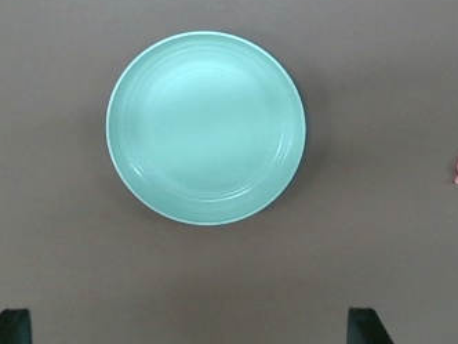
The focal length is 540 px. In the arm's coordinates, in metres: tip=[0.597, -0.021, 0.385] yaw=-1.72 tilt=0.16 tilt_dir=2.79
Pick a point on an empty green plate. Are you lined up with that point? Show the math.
Empty green plate: pixel (206, 129)
Spot straight below the gripper: (226, 86)
Offset right in the image ≈ -0.023 m
Offset up in the image ≈ -0.044 m
Image right, in the arm's axes = (cos(yaw), sin(yaw)) = (cos(-1.72), sin(-1.72)) = (-0.149, -0.989)
Image up, in the arm's axes = (-sin(yaw), cos(yaw)) = (0.989, -0.149)
Move = offset right · image right + offset up · image up = -0.023 · (-0.149, -0.989) + (-0.044) · (0.989, -0.149) = (-0.040, 0.029) m
Target = tip + move = (0.597, -0.021) + (-0.040, 0.029) = (0.557, 0.008) m
Length of the move = √((-0.040)² + 0.029²) = 0.049 m
Lined up (within 0.02 m)? 0.049 ≥ 0.02, so no
